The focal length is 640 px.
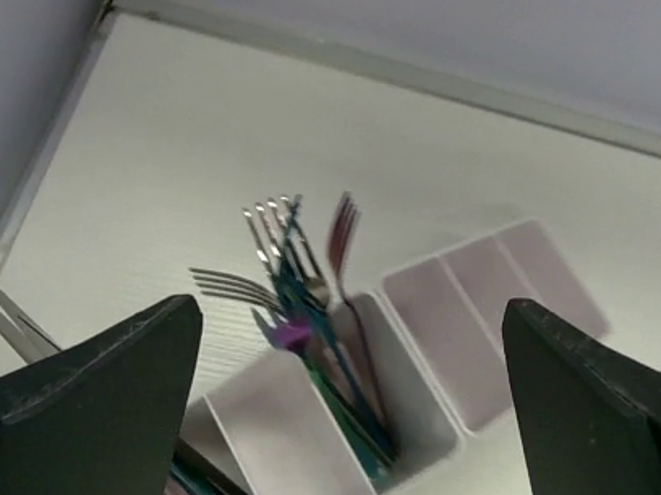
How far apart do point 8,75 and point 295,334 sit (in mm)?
327

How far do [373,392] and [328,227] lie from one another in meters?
0.165

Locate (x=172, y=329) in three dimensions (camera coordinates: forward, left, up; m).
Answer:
(0.135, 0.033, -0.017)

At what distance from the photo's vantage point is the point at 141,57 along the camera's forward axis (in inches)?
20.31

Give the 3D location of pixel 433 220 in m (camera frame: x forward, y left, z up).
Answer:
(0.486, -0.080, 0.021)

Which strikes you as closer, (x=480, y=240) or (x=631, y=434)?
(x=631, y=434)

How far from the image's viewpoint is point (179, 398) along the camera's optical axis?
13.9cm

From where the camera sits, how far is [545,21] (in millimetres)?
474

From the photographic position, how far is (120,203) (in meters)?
0.470

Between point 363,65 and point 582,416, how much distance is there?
0.477m

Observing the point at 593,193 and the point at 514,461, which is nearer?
the point at 514,461

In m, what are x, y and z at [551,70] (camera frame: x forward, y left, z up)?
(0.520, -0.187, 0.150)

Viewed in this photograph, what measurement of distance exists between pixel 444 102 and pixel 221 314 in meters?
0.254

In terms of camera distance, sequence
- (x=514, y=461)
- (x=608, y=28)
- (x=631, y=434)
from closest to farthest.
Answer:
1. (x=631, y=434)
2. (x=514, y=461)
3. (x=608, y=28)

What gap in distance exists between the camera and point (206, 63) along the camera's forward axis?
20.44 inches

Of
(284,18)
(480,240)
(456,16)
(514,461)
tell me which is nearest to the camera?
(480,240)

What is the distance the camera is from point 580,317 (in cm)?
39.8

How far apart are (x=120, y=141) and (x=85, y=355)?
41.1 cm

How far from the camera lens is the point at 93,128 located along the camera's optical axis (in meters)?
0.489

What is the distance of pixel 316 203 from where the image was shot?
0.484m

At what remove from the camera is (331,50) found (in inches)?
21.13

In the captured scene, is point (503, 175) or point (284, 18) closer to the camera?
point (503, 175)

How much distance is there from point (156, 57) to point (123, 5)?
0.065m
